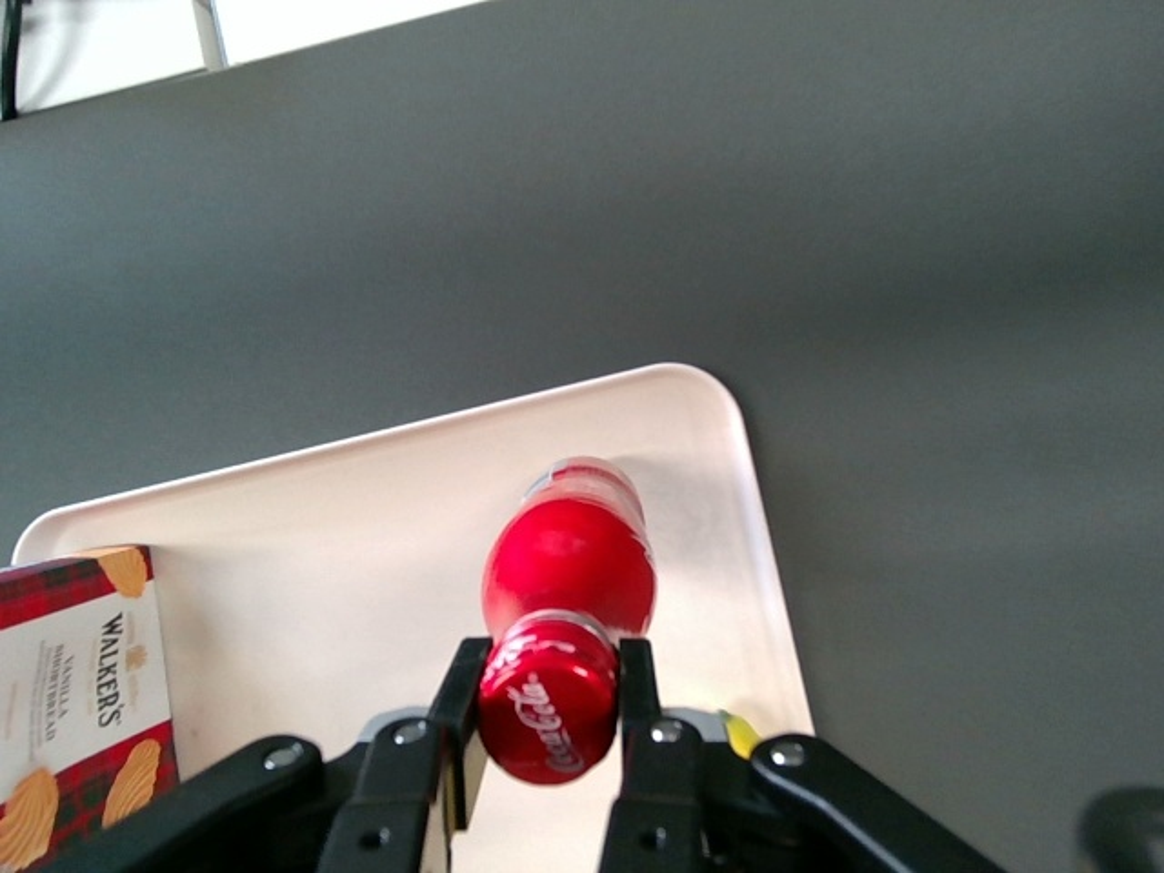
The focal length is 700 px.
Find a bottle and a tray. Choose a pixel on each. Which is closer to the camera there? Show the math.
Bottle: at (568, 586), depth ≈ 16.5 cm
Tray: at (317, 568), depth ≈ 35.0 cm
Depths: 16.5 < 35.0
Closer to the camera: bottle
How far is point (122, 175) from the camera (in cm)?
35.8
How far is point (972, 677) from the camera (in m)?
0.325
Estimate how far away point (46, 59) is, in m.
0.371
